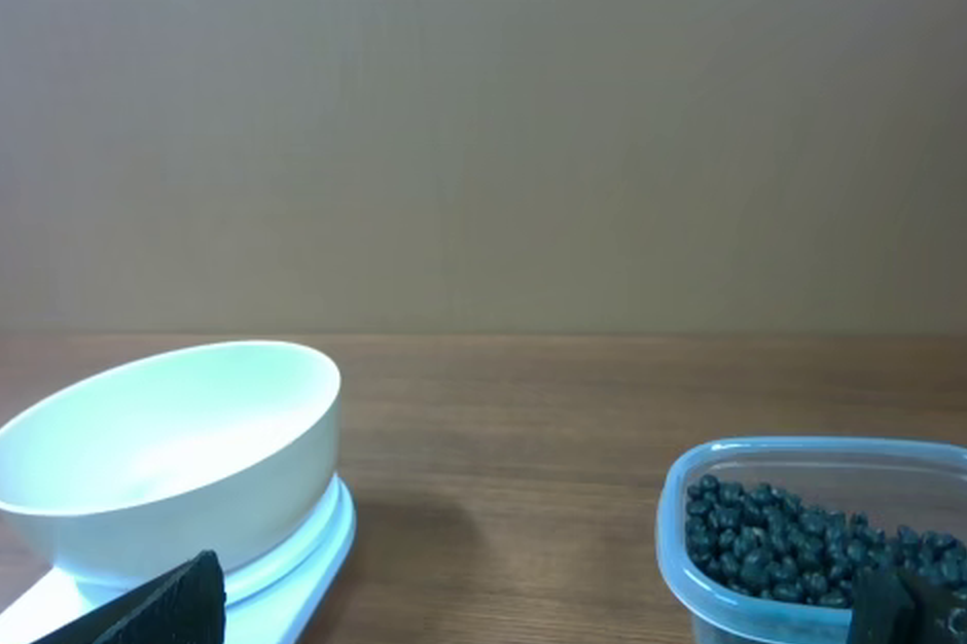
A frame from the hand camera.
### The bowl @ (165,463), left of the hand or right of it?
left

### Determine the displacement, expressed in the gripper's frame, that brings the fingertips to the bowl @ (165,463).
left 0.227m; down 0.151m; forward 0.254m

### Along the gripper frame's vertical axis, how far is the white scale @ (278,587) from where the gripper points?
down 0.169m

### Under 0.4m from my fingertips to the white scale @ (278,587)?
yes

